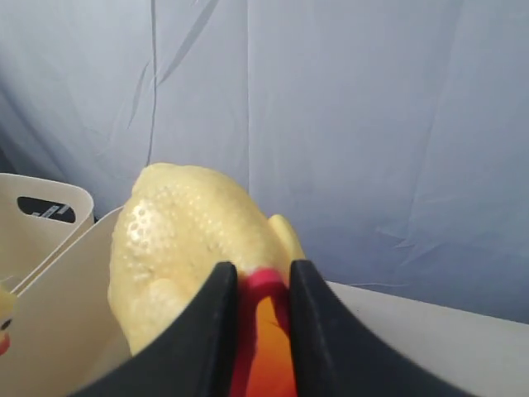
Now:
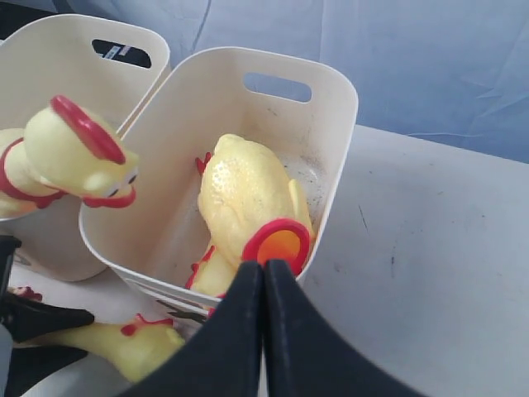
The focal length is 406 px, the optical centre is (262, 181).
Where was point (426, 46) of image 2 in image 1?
[342, 202]
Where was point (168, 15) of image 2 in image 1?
[107, 178]
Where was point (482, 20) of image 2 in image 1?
[383, 180]
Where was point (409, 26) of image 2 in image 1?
[324, 186]
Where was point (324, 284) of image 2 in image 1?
out of view
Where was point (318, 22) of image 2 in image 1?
[246, 183]
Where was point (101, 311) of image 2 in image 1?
out of view
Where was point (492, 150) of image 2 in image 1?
[419, 299]
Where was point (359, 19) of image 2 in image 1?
[281, 180]
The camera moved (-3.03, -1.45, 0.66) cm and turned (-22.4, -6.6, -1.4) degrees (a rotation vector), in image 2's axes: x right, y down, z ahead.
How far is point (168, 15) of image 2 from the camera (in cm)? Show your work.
Same point in image 1: (107, 178)
Lens distortion: small
Without the rotation = (107, 178) rotated by (22.4, 6.6, 1.4) degrees = (151, 10)
Parallax in x = 151 - 168 = -17 px
Pixels from centre = 151 - 262 = -111 px
Depth = (focal length * move right - pixels from centre * move ahead) / parallax = (406 * (-3.03) - (-111) * 0.66) / (-17) = (-1230.18 - (-73.26)) / (-17) = -1156.92 / (-17) = 68.1 cm
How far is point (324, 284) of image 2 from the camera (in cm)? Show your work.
Same point in image 1: out of view, so can't triangulate
Estimated depth ~ 40.2 cm
